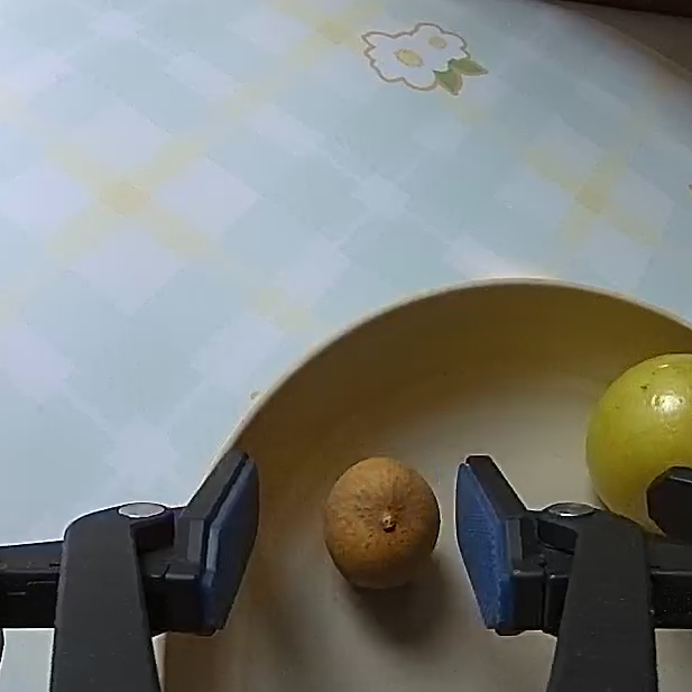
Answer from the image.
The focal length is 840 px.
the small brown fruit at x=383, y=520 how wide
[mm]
24 millimetres

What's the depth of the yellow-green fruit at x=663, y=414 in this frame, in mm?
186 millimetres

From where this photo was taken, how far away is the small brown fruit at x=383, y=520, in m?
0.165 metres

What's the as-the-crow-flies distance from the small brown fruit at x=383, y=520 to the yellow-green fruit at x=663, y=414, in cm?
7.2 centimetres

